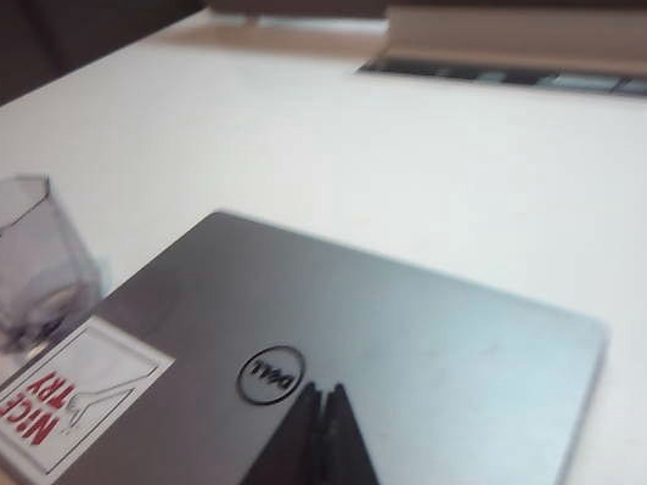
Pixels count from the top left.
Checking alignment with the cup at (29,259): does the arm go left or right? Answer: left
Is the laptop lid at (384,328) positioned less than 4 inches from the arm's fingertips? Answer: no
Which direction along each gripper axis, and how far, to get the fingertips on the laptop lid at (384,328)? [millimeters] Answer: 9 millimeters right, 167 millimeters down, 182 millimeters forward
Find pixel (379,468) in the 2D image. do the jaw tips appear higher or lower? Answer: higher
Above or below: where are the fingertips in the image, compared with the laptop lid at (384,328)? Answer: below
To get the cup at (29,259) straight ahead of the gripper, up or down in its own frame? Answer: down
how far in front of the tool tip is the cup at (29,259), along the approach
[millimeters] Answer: 225 millimeters
